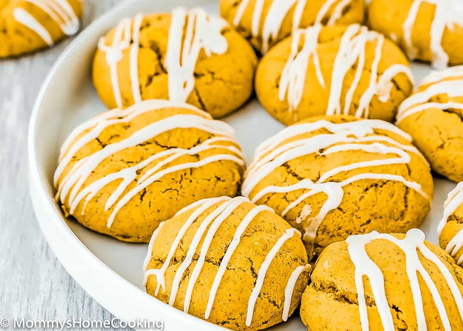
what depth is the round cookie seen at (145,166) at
around 25.8 cm
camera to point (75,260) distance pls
around 24.5 cm
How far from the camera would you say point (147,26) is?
around 30.3 cm
